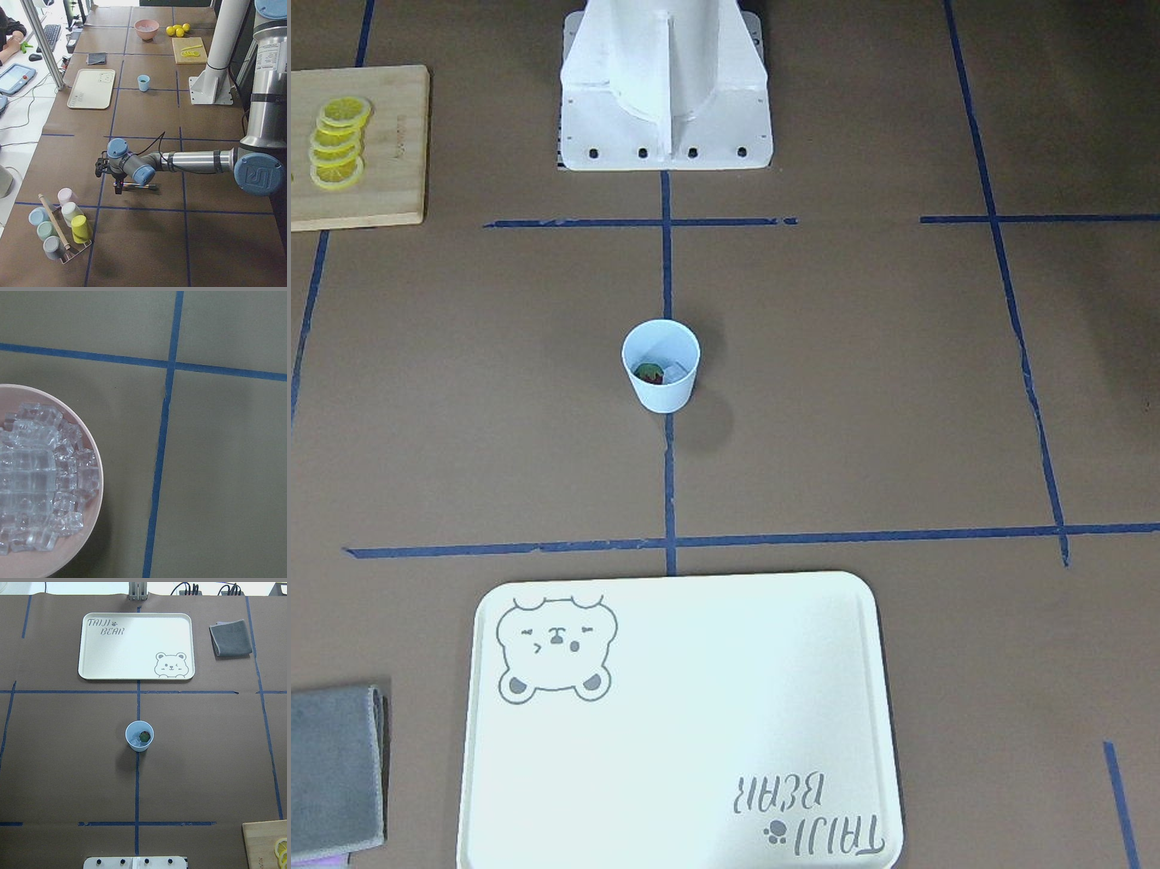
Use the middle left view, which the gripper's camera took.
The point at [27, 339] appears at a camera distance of 38.8 centimetres.
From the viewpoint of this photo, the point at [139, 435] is 37.2 centimetres away.
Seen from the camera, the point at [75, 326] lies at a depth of 38.5 centimetres.
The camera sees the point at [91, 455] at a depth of 33.0 centimetres.
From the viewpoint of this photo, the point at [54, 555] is 31.7 centimetres away.
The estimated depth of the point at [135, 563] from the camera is 36.5 centimetres.
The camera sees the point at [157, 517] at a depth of 36.6 centimetres.
